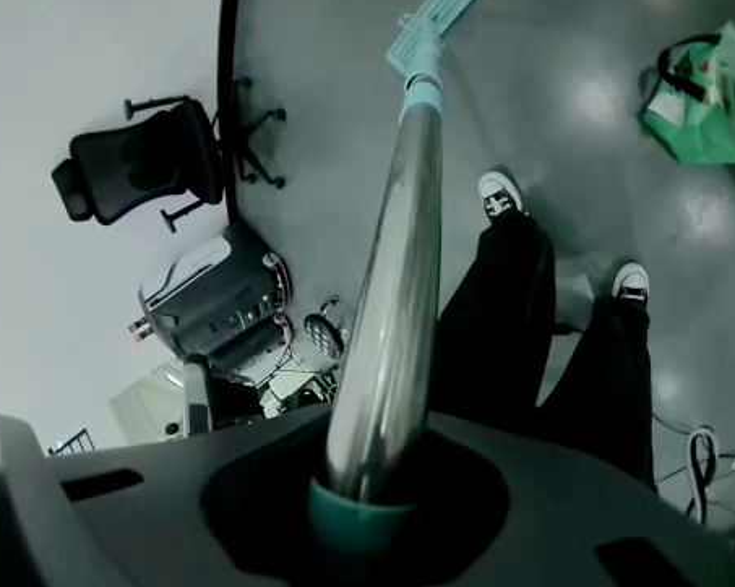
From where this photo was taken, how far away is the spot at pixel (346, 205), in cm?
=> roughly 108.6 centimeters
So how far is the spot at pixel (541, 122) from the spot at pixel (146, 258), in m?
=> roughly 2.302 meters
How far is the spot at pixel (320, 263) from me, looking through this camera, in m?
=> roughly 1.493 meters
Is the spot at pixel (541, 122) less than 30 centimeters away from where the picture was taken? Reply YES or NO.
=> NO
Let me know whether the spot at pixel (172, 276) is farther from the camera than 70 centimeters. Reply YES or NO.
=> YES
